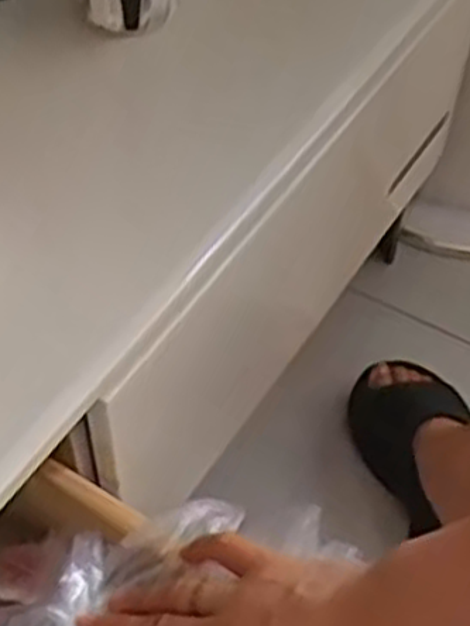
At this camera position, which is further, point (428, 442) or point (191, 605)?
point (428, 442)

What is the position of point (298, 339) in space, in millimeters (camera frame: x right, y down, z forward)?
(66, 27, 1003)

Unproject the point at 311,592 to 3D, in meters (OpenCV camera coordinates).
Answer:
(0.033, 0.120, 0.411)

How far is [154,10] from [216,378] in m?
0.431

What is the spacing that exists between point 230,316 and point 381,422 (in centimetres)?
18.0

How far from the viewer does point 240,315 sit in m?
0.964

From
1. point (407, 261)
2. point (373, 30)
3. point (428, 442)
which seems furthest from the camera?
point (407, 261)

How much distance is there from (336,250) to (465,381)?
196mm

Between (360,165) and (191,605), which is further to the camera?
(360,165)

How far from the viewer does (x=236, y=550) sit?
455 mm

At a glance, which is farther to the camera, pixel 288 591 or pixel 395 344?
pixel 395 344

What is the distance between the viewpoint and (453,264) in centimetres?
111.8

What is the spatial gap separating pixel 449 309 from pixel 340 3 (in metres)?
0.344

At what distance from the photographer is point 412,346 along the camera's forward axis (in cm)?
104.5

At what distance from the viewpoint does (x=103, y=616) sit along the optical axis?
472mm

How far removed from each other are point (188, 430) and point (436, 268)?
347mm

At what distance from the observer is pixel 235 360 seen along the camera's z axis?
38.43 inches

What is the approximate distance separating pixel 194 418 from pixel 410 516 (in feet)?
0.793

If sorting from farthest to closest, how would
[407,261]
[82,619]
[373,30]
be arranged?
[407,261] > [373,30] > [82,619]

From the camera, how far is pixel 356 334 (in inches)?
40.88

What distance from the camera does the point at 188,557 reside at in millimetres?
485

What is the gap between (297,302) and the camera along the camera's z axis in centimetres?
100.8

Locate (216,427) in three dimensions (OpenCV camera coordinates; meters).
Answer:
(-0.019, 0.119, 1.004)
